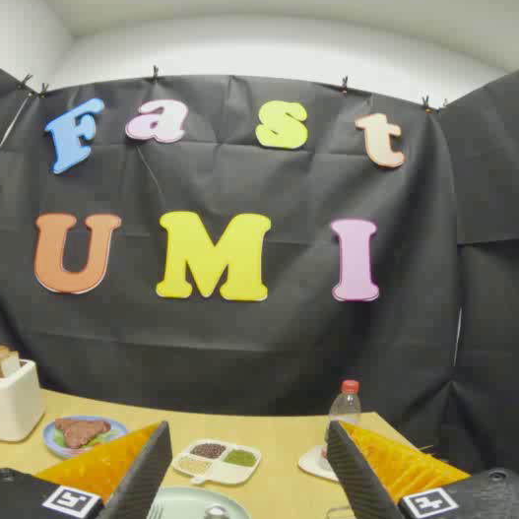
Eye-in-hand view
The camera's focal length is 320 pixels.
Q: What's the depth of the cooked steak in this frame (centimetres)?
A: Approximately 51.9 cm
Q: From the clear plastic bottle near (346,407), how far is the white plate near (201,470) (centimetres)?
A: Approximately 31.0 cm
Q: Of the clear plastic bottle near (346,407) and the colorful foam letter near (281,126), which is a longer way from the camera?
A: The colorful foam letter
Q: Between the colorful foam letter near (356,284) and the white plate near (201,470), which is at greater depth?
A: The colorful foam letter
